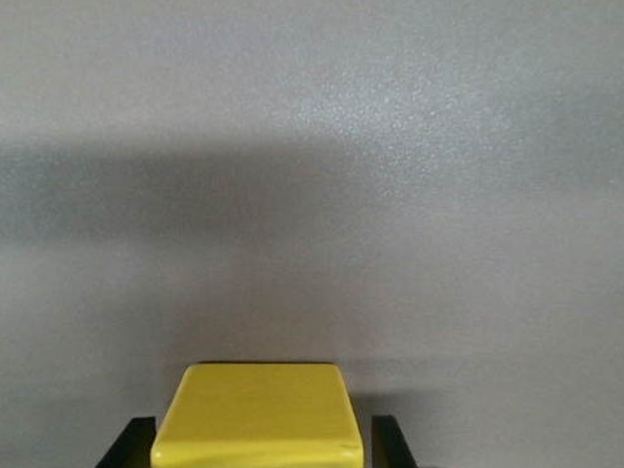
<question>dist the spot at <293, 8> to the spot at <258, 237>?
(A) 2.6 inches
(B) 4.7 inches</question>
<answer>(A) 2.6 inches</answer>
<question>Looking at this photo, is the spot at <339, 48> or the spot at <615, 458> farther from where the picture was taken?
(A) the spot at <339, 48>
(B) the spot at <615, 458></question>
<answer>(B) the spot at <615, 458></answer>
<question>Checking: how far is the spot at <190, 422> from my camera right now?
(A) 4.8 inches
(B) 3.0 inches</question>
<answer>(A) 4.8 inches</answer>
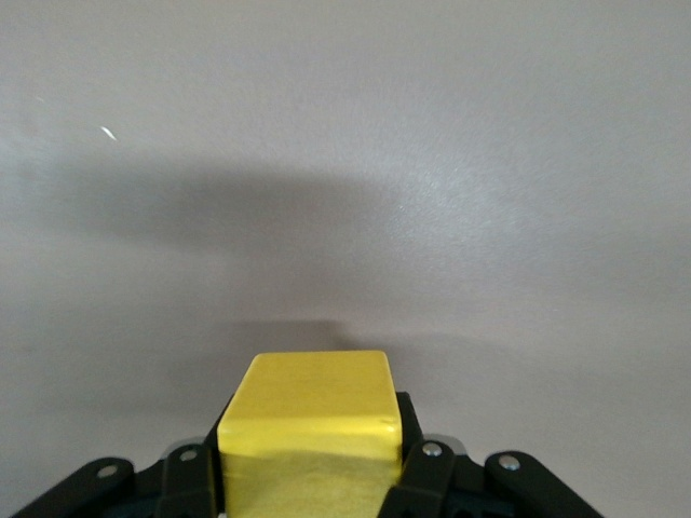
<question>dist the spot at <124, 113> to the spot at <170, 23>?
(A) 3.4 inches
(B) 1.7 inches
(C) 7.1 inches
(D) 0.8 inches</question>
<answer>(B) 1.7 inches</answer>
<question>Checking: how far is the spot at <124, 113> from my camera right now?
(A) 11.3 inches
(B) 7.0 inches
(C) 2.7 inches
(D) 4.4 inches</question>
<answer>(B) 7.0 inches</answer>
